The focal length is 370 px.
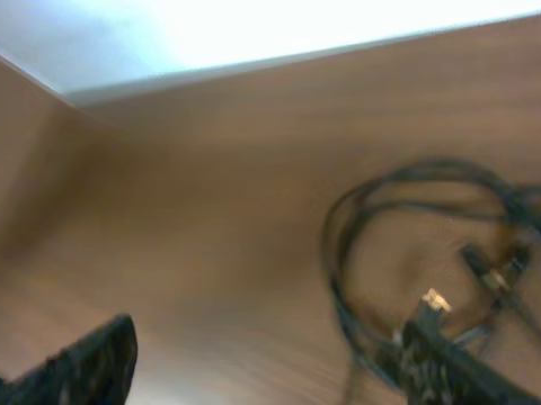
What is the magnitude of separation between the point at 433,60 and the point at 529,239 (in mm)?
224

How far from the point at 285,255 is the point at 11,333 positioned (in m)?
0.552

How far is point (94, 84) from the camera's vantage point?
818 mm

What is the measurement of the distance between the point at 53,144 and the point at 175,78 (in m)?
0.419

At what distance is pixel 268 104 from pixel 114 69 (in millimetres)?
390

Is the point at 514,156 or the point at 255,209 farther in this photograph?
the point at 255,209

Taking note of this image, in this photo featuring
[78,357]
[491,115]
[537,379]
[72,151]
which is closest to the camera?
[78,357]

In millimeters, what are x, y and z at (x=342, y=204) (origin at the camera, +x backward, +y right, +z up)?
(-394, 77, -2)

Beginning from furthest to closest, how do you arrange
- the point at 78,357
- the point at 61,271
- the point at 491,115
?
the point at 61,271, the point at 491,115, the point at 78,357

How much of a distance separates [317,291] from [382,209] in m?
0.105

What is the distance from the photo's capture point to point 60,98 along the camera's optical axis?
0.930 metres

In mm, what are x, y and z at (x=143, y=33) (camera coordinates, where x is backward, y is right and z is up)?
(-599, -209, 279)

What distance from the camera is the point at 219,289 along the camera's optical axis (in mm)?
435

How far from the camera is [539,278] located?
0.900ft

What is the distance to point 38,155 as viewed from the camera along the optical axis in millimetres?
900

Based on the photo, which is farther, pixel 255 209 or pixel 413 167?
pixel 255 209

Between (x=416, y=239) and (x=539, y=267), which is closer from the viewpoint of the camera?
(x=539, y=267)

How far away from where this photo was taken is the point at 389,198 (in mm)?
367

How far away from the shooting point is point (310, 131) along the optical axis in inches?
18.22

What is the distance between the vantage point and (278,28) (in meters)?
0.501

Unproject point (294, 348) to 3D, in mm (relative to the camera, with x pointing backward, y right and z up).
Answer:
(-355, 24, -142)

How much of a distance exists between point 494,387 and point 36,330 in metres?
0.711

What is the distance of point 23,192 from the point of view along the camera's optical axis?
0.873 m
